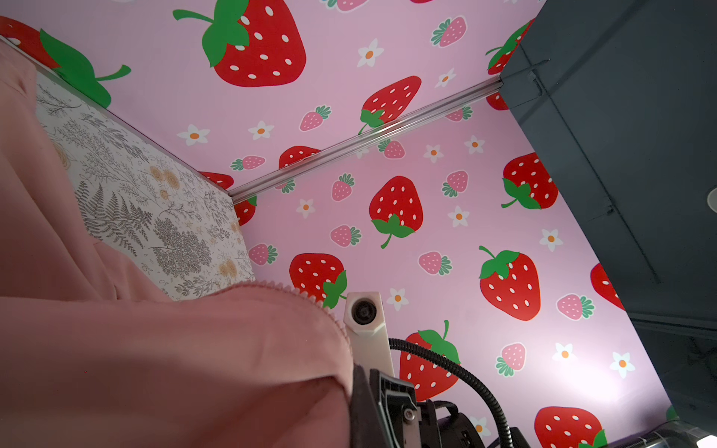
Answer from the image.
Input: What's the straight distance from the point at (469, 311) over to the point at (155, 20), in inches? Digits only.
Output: 33.6
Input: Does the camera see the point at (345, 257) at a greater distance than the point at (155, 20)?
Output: Yes
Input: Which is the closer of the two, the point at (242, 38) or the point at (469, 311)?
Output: point at (242, 38)
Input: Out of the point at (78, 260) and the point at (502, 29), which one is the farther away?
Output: point at (502, 29)
